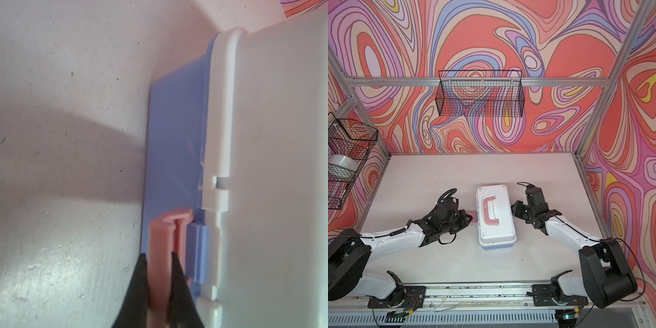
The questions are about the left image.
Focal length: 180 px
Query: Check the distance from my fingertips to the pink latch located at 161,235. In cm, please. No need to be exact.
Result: The gap is 3cm.
